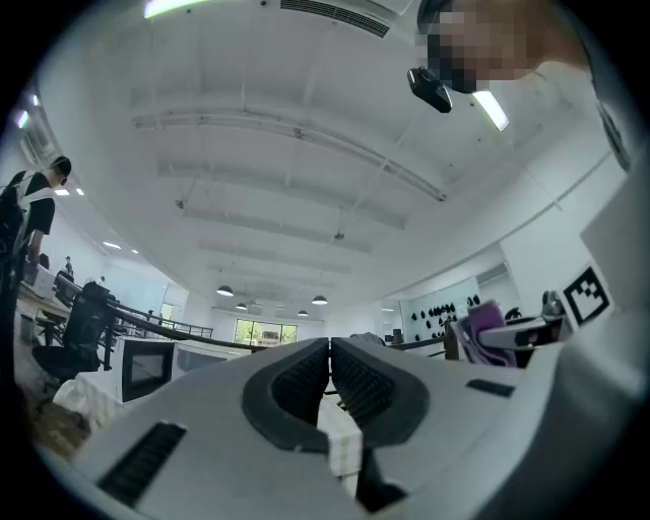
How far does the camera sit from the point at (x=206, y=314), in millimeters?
5624 mm
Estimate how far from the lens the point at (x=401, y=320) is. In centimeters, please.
487.7 cm
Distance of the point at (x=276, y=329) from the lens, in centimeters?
620.9 cm
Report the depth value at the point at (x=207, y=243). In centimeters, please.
415.0 cm
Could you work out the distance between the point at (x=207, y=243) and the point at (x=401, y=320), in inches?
276.9 in
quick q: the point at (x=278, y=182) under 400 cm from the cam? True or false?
True
